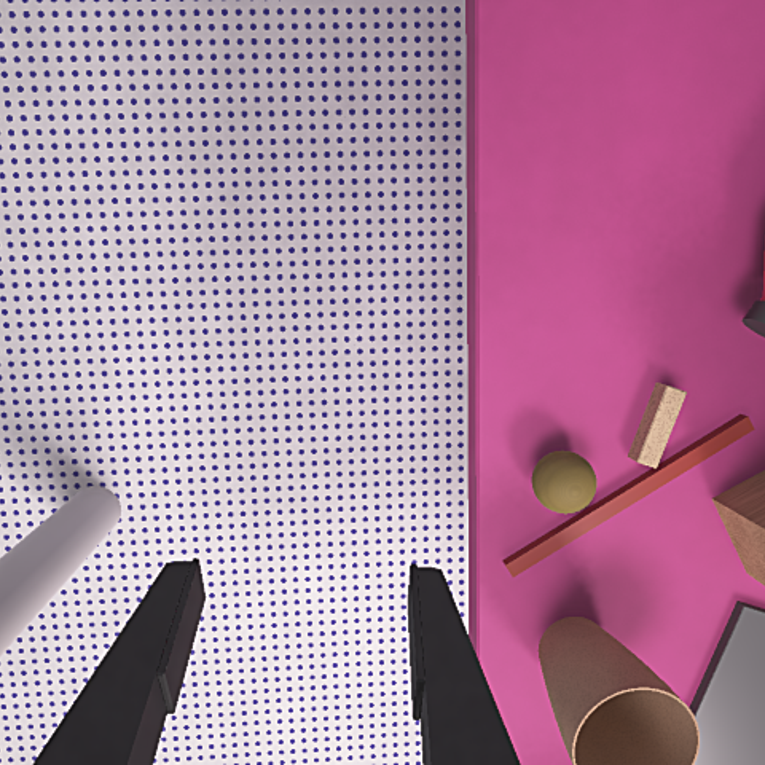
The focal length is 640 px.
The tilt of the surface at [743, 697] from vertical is 90 deg.
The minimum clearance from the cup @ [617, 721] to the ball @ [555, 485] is 81 millimetres.
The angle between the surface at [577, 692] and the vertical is 4 deg.
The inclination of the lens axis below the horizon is 80 deg.
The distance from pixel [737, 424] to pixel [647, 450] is 65 millimetres.
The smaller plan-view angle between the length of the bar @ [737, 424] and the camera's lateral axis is 32 deg.
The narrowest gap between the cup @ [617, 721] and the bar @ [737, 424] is 47 millimetres.
